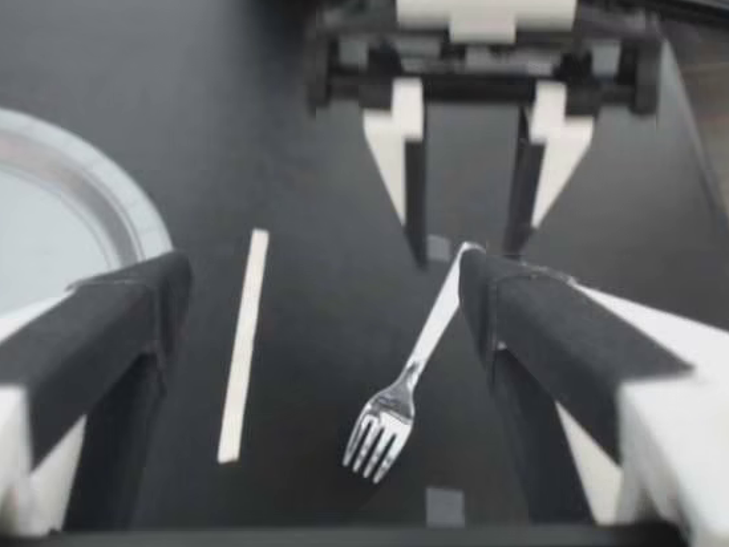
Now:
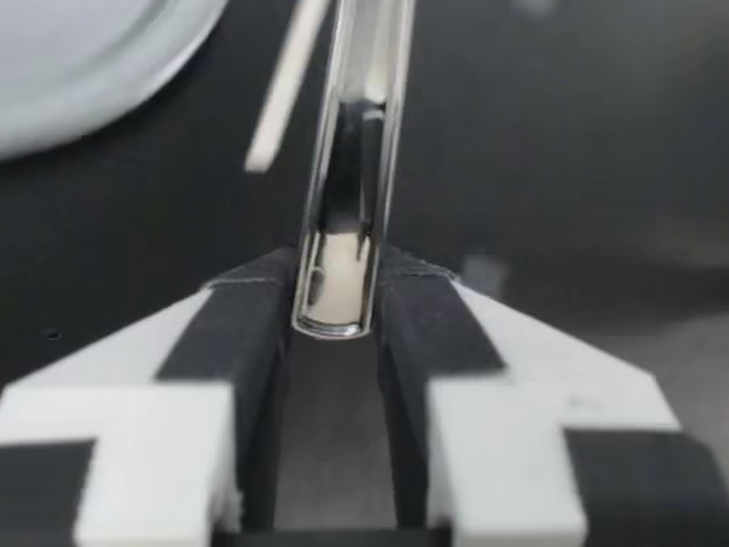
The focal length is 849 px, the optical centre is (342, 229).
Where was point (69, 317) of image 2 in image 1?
out of view
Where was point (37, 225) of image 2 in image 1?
out of view
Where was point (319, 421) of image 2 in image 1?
out of view
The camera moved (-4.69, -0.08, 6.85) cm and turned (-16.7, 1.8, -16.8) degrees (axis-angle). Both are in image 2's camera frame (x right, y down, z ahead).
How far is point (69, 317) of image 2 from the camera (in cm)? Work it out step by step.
Same point in image 1: out of view, so can't triangulate
Depth ≈ 28.6 cm
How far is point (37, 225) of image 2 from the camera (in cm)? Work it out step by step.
Same point in image 1: out of view, so can't triangulate
Depth ≈ 29.5 cm
